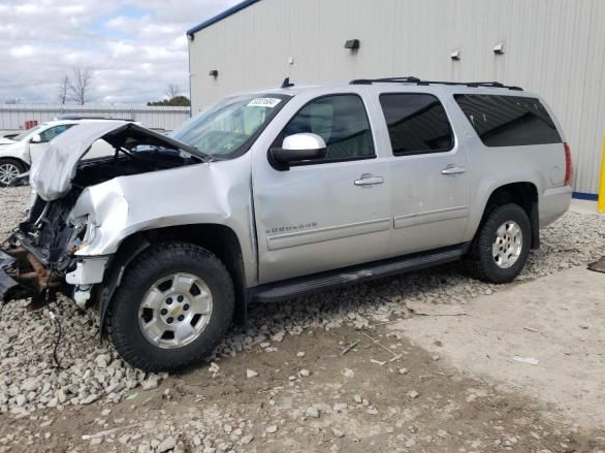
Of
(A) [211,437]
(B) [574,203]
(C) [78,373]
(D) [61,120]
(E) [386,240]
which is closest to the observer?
(A) [211,437]

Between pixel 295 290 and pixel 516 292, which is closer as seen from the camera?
pixel 295 290

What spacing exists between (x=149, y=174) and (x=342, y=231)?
4.79ft

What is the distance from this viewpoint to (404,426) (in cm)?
302

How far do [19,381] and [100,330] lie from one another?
643 millimetres

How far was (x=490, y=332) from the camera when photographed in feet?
14.1

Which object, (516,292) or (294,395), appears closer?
(294,395)

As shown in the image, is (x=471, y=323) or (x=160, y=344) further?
(x=471, y=323)

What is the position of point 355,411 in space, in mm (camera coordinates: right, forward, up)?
(303, 3164, -1053)

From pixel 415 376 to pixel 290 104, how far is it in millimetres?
2062

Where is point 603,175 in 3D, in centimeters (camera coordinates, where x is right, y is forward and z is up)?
(501, 922, 84)

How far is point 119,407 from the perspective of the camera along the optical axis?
126 inches

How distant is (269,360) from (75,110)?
1532 inches

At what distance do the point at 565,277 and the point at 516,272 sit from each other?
62 cm

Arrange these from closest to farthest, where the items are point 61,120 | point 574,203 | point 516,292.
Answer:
point 516,292 < point 574,203 < point 61,120

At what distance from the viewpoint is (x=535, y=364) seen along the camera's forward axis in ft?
12.3

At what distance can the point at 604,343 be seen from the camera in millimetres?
4125

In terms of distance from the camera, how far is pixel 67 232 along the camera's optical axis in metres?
3.66

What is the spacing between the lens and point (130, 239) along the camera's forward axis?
3.36 meters

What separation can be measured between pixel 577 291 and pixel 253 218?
339 centimetres

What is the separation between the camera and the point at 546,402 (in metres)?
3.28

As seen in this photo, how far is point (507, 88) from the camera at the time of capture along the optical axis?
560cm

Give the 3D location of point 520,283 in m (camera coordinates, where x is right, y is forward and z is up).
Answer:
(2.16, 5.50, -0.56)
